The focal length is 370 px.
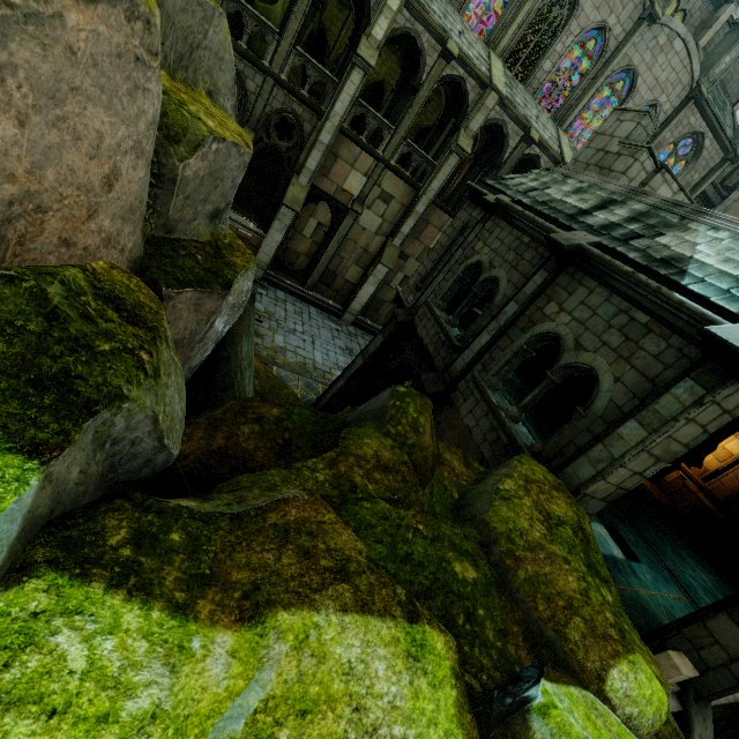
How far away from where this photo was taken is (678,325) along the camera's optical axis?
5629mm

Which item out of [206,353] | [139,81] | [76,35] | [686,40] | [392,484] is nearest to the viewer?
[76,35]

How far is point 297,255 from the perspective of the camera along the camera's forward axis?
69.5 feet

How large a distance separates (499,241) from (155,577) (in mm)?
10414

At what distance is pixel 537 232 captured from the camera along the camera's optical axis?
882 centimetres

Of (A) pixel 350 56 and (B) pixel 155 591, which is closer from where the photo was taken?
(B) pixel 155 591

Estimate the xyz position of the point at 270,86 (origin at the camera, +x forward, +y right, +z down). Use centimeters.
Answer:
(1636, -437, -1255)

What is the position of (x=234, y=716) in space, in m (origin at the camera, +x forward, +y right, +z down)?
(1.49, -0.54, 1.40)

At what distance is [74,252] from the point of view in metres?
3.10

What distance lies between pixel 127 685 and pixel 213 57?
6.09 meters

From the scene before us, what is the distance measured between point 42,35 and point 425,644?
435 cm

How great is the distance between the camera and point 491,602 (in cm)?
352

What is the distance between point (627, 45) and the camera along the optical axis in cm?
2000

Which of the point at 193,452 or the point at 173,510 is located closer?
the point at 173,510

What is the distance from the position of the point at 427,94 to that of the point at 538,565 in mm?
20363

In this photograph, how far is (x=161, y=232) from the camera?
4.10 meters

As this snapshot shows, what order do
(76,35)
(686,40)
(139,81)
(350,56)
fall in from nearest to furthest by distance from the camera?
(76,35)
(139,81)
(350,56)
(686,40)

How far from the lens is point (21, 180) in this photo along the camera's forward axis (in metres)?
2.50

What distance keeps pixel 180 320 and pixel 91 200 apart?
1.54 meters

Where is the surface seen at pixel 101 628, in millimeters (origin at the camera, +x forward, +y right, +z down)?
(1465, -1064, 1028)

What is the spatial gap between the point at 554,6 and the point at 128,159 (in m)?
25.9

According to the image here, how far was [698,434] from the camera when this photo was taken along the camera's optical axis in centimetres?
538

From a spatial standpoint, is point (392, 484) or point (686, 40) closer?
point (392, 484)
